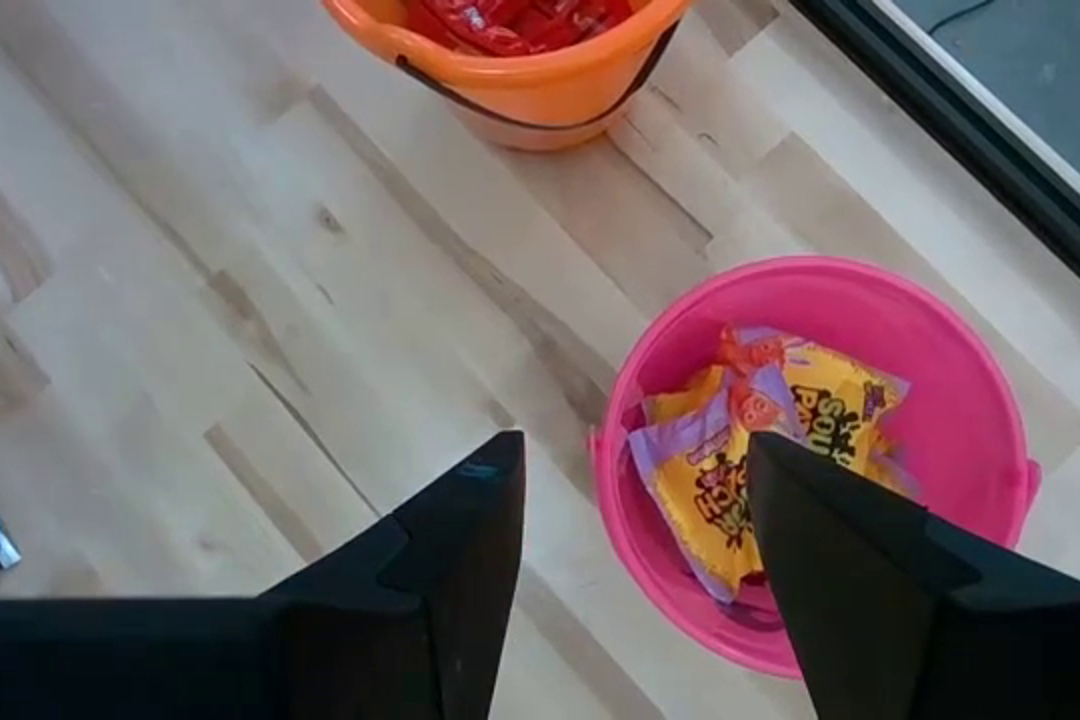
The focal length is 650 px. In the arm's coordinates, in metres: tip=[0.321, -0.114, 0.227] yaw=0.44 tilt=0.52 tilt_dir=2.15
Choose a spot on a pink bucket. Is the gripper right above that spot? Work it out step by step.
Pink bucket: pixel (957, 401)
Going straight down, the gripper lands at: (648, 461)
Error right in the picture ≈ 0.116 m
Error up in the picture ≈ 0.024 m
Picture right, in the arm's axes = (cos(yaw), sin(yaw)) = (cos(0.44), sin(0.44)) = (0.905, 0.426)
Picture up, in the arm's axes = (-sin(yaw), cos(yaw)) = (-0.426, 0.905)
Move = error right * picture right + error up * picture up = 0.116 * (0.905, 0.426) + 0.024 * (-0.426, 0.905) = (0.095, 0.071) m
New position = tip + move = (0.321, -0.114) + (0.095, 0.071) = (0.416, -0.043) m
Length of the move = sqrt(0.095^2 + 0.071^2) = 0.119 m
Lined up (within 0.02 m)? 0.119 >= 0.02, so no
